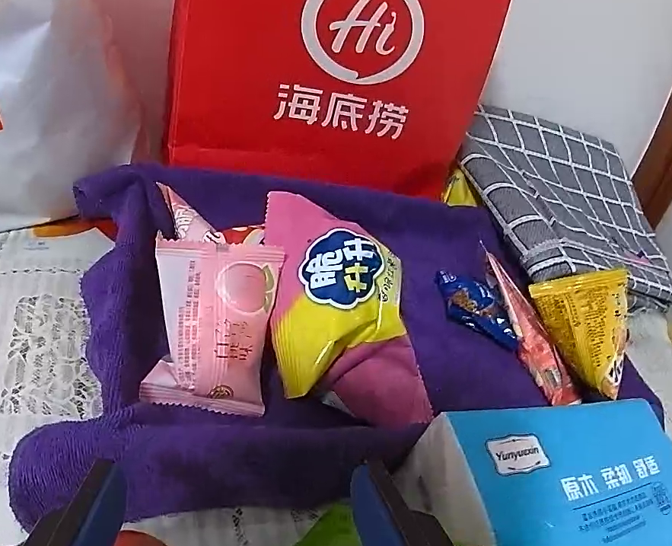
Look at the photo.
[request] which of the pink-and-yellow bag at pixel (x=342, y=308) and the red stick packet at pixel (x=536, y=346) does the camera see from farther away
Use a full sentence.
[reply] Seen from the camera, of the pink-and-yellow bag at pixel (x=342, y=308) and the red stick packet at pixel (x=536, y=346) the further one is the red stick packet.
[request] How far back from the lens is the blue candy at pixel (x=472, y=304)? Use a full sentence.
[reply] The z-distance from the camera to the blue candy at pixel (x=472, y=304) is 30.5 cm.
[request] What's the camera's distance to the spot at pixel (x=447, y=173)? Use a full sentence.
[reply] The spot at pixel (x=447, y=173) lies at roughly 38.6 cm from the camera.
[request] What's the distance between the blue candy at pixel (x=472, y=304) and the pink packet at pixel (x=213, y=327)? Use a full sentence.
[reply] A straight line from the blue candy at pixel (x=472, y=304) to the pink packet at pixel (x=213, y=327) would be 18.7 cm long.
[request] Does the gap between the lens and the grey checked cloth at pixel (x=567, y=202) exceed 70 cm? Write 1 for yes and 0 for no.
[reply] 0
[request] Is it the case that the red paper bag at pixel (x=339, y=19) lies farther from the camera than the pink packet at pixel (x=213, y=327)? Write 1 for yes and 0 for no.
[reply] 1
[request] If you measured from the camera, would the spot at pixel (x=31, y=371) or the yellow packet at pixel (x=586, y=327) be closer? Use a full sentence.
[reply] The spot at pixel (x=31, y=371) and the yellow packet at pixel (x=586, y=327) differ in depth, and the closer of them is the spot at pixel (x=31, y=371).
